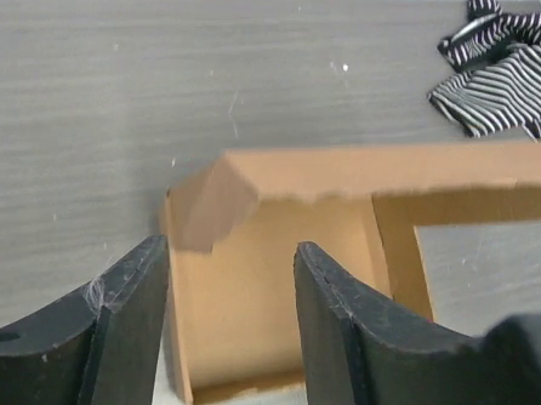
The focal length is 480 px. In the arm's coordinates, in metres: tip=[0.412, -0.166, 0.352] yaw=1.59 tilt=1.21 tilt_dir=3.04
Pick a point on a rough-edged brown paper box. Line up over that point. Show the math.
Rough-edged brown paper box: at (376, 211)
Spot straight below the gripper: (129, 306)
Offset right in the image ≈ 0.275 m
Offset up in the image ≈ 0.114 m
Image right, in the arm's axes = (cos(yaw), sin(yaw)) = (cos(1.59), sin(1.59)) = (-0.019, 1.000)
Image up, in the arm's axes = (-sin(yaw), cos(yaw)) = (-1.000, -0.019)
Move = offset right × image right + offset up × image up = 0.275 × (-0.019, 1.000) + 0.114 × (-1.000, -0.019) = (-0.119, 0.273) m
Target = tip + move = (0.412, -0.166) + (-0.119, 0.273) = (0.293, 0.107) m
Distance to move = √((-0.119)² + 0.273²) = 0.298 m
Lined up already (within 0.02 m)? 0.298 ≥ 0.02, so no
